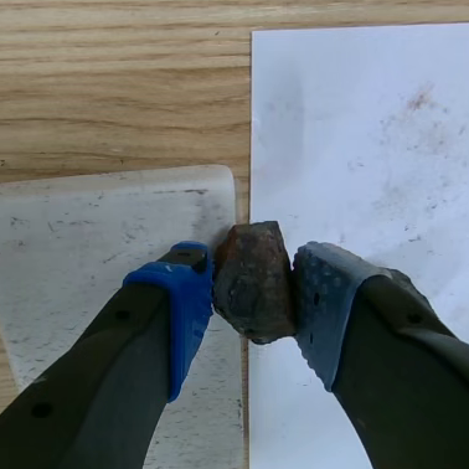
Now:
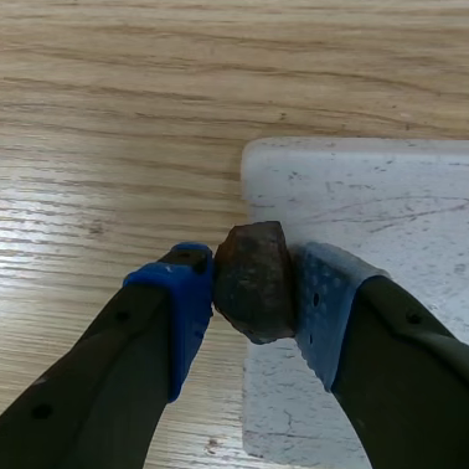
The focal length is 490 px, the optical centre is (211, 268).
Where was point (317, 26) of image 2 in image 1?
[11, 76]
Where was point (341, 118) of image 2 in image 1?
[59, 159]
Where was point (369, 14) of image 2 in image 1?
[57, 62]
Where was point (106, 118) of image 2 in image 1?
out of view
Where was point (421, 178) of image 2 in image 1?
[132, 207]
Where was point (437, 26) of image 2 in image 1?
[121, 70]
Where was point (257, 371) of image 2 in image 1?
hidden
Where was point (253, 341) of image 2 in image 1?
on the gripper
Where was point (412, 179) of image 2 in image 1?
[125, 210]
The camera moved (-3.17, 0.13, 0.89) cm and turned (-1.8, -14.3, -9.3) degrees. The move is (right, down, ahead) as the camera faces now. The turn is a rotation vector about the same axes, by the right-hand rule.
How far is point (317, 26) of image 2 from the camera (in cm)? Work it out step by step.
Match in image 1: (11, 76)
Lens distortion: small
Corrected for the turn = (11, 76) rotated by (1.8, 14.3, 9.3) degrees = (173, 51)
Parallax in x = 173 - 317 = -144 px
Pixels from centre = 173 - 211 = -38 px
Depth = (focal length * move right - pixels from centre * move ahead) / parallax = (490 * (-3.17) - (-38) * 0.89) / (-144) = (-1553.3 - (-33.82)) / (-144) = -1519.48 / (-144) = 10.6 cm
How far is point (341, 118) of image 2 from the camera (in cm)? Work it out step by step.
Match in image 1: (59, 159)
Lens distortion: small
Corrected for the turn = (59, 159) rotated by (1.8, 14.3, 9.3) degrees = (205, 135)
Parallax in x = 205 - 341 = -136 px
Pixels from centre = 205 - 211 = -6 px
Depth = (focal length * move right - pixels from centre * move ahead) / parallax = (490 * (-3.17) - (-6) * 0.89) / (-136) = (-1553.3 - (-5.34)) / (-136) = -1547.96 / (-136) = 11.4 cm
